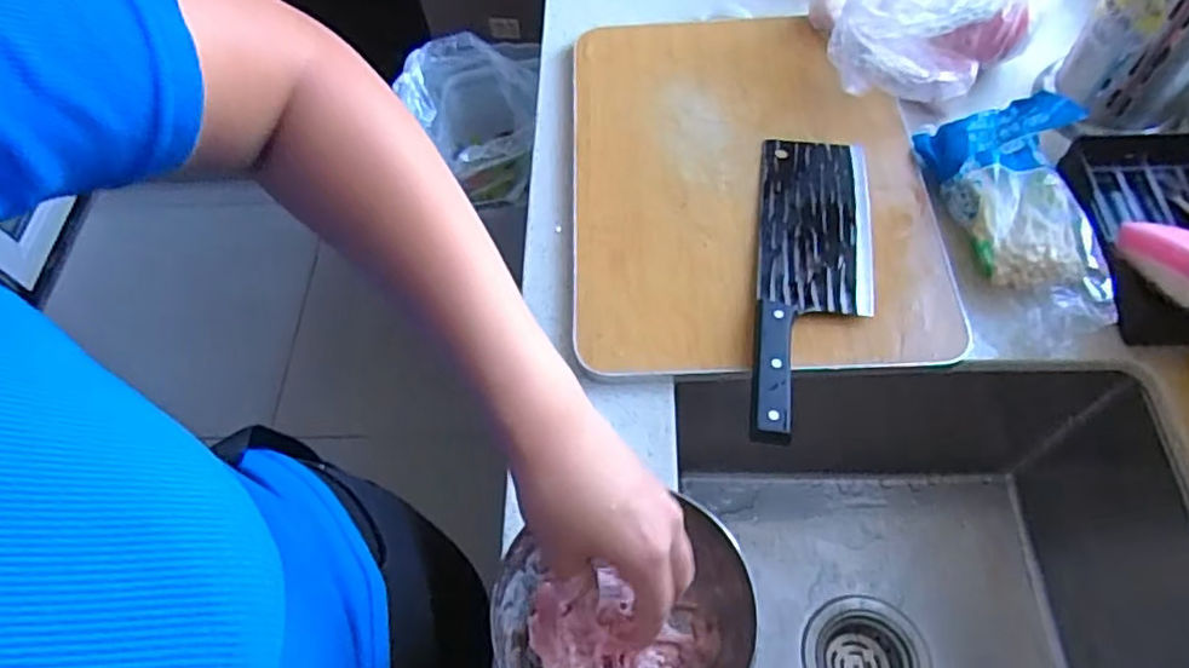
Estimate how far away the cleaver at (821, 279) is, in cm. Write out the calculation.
Edge pixels: (796, 141), (787, 437)
Physical size ≈ 23.2 cm
Size in pixels = √((796 - 787)² + (437 - 141)²) = 296 px
Focal length ≈ 730 px
Distance = focal length × physical size / size in pixels = 730 × 23.2 / 296 = 57.2 cm
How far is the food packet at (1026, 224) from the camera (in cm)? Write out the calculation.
Edge pixels: (992, 108), (1071, 347)
Physical size ≈ 19.7 cm
Size in pixels = √((1071 - 992)² + (347 - 108)²) = 252 px
Distance = focal length × physical size / size in pixels = 730 × 19.7 / 252 = 57.1 cm
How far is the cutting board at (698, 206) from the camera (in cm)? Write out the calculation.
Edge pixels: (572, 331), (971, 331)
Physical size ≈ 35.4 cm
Size in pixels = 971 - 572 = 399 px
Distance = focal length × physical size / size in pixels = 730 × 35.4 / 399 = 64.8 cm
